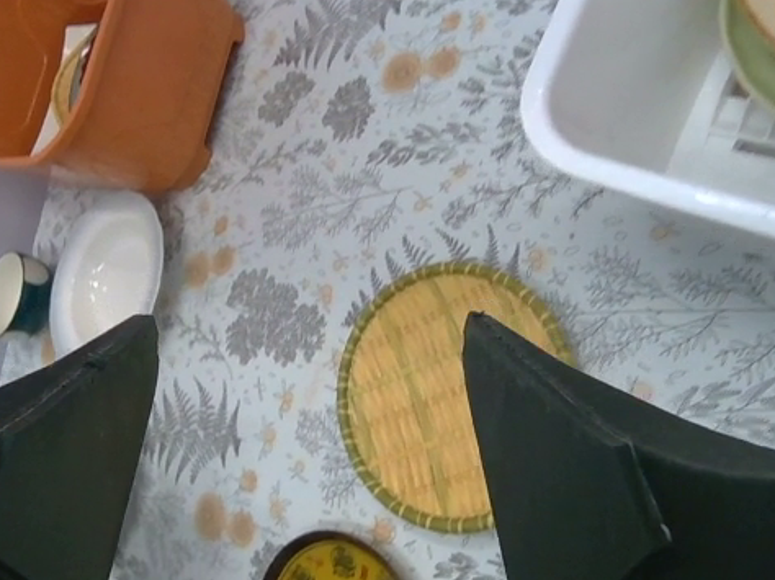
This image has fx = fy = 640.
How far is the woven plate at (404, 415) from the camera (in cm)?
43.8
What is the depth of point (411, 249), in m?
0.506
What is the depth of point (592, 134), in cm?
30.3
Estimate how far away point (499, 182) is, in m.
0.472
